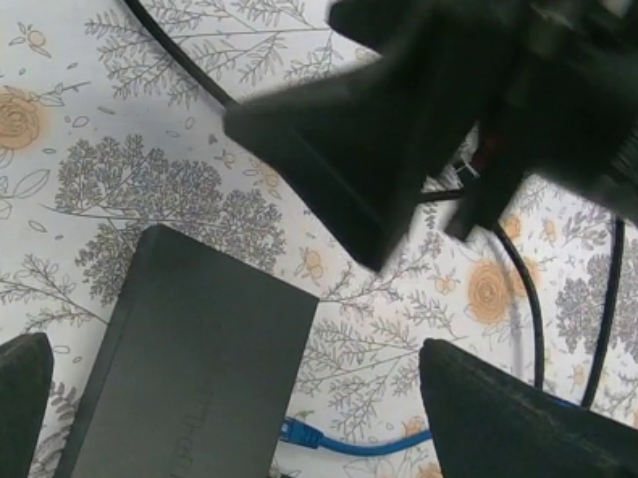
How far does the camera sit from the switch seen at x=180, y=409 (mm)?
Roughly 292 millimetres.
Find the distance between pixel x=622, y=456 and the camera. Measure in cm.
8.4 centimetres from the camera.
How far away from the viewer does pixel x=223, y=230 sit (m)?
Its depth is about 0.344 metres.
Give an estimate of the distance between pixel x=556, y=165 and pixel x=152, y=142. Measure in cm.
I get 21.2 centimetres.
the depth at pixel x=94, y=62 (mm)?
That's 312 millimetres.
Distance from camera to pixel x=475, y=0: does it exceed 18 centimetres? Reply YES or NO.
NO
